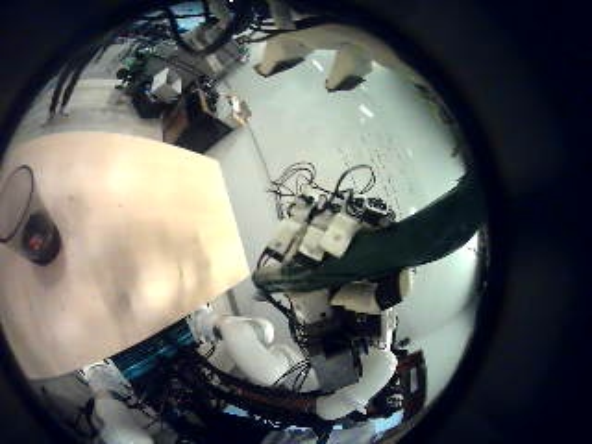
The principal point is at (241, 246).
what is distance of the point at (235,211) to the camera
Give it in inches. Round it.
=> Close to 52 inches.
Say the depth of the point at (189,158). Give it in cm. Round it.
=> Estimated at 62 centimetres.
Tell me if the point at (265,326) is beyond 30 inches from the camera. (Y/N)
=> N
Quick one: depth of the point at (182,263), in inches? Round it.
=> About 20 inches from the camera.
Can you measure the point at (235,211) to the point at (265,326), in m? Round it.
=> Estimated: 1.12 metres.
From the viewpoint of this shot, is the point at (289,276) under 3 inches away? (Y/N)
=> N
